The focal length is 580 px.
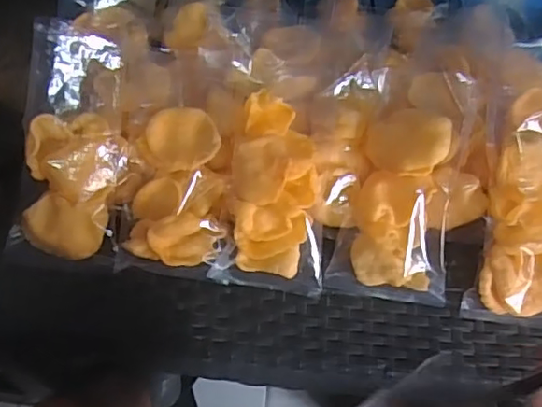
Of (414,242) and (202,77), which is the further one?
(202,77)

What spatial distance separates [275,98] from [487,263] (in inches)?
8.67

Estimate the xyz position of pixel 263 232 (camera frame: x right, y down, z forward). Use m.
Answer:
(-0.006, 0.024, 0.470)

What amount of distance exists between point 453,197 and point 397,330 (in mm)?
119

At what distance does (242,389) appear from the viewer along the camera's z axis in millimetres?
857

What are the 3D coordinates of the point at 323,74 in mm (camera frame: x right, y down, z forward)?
(49, -120, 537)

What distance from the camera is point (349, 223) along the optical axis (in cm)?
49.2

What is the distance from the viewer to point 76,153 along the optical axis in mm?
452

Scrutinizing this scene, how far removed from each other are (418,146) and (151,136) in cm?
22.1

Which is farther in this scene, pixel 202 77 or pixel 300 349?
pixel 202 77

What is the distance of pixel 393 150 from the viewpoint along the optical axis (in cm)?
48.3

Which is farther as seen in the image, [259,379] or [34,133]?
[259,379]

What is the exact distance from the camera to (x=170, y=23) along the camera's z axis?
54.5 cm

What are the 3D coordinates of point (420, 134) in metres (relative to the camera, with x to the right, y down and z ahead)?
(0.124, -0.057, 0.478)

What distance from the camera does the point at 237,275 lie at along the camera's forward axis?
1.576ft

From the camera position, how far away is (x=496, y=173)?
463mm

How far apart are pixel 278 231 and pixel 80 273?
16.6 cm

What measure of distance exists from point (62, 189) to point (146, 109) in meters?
0.099

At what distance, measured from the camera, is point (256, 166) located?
0.461 meters

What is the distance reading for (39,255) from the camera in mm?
475

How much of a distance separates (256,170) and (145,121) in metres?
0.107
